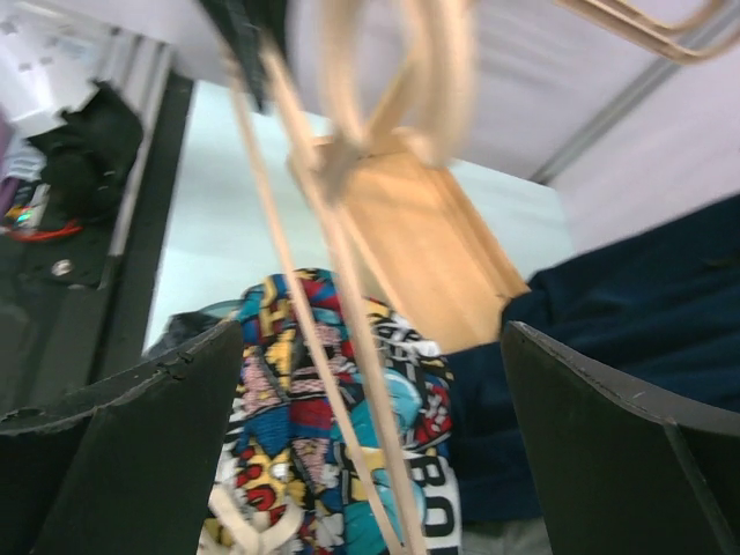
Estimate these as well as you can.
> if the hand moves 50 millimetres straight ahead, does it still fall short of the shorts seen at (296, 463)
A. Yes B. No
B.
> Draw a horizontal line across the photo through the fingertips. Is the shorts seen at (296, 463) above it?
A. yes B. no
B.
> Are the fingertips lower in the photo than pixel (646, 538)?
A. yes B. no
B.
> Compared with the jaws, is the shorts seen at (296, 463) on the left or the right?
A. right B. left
B.
